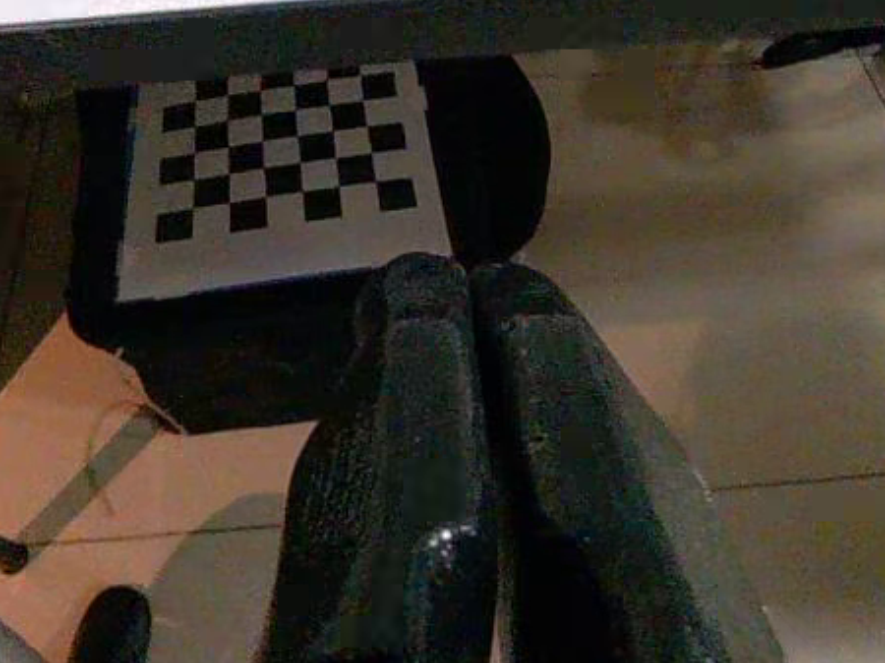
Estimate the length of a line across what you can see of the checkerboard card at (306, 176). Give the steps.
True span ≈ 26.5 cm
Edge pixels: (128, 194), (433, 164)
Span in the image = √((433 − 128)² + (194 − 164)²) = 306 px
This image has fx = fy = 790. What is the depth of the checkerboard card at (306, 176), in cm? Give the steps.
Depth = focal length × true span ÷ span in the image = 790 × 26.5 ÷ 306 = 68.4 cm
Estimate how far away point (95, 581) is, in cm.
73.6
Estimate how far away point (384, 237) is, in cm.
62.7
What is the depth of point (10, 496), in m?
0.782
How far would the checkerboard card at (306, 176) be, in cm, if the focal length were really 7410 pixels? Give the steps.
Depth = focal length × true span ÷ span in the image = 7410 × 26.5 ÷ 306 = 641.7 cm
